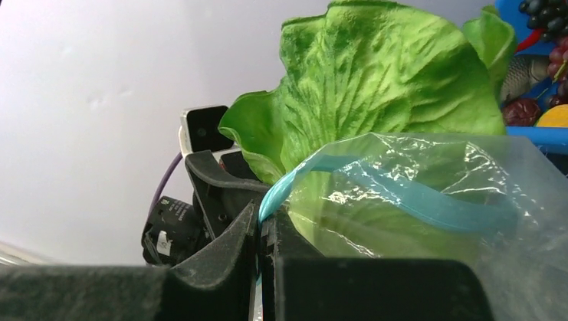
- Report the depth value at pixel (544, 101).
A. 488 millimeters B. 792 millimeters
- A
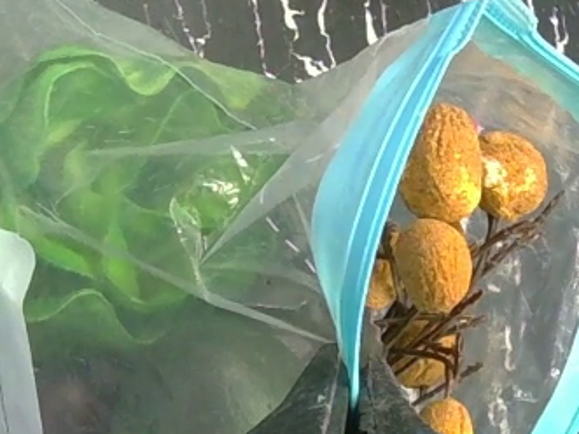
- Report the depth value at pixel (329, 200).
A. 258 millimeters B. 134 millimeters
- B
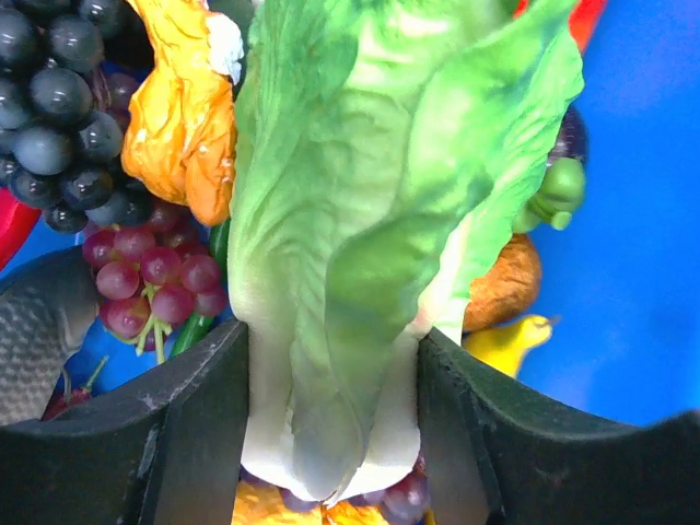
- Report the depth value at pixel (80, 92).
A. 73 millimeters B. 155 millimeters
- B
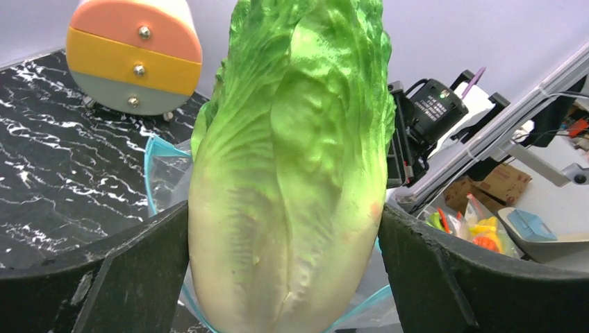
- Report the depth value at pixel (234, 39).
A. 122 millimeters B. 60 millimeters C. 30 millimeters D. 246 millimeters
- A
